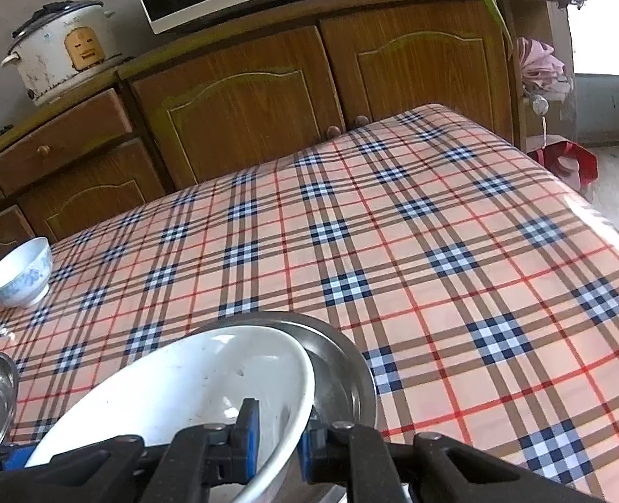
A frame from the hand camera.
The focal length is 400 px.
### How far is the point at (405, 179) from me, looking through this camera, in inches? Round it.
20

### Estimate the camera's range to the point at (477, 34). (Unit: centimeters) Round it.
66

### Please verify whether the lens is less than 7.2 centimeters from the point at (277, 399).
no

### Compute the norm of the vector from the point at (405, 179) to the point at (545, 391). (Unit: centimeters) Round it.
33

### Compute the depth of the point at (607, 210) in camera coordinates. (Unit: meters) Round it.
1.05

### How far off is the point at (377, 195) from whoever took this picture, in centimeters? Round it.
48

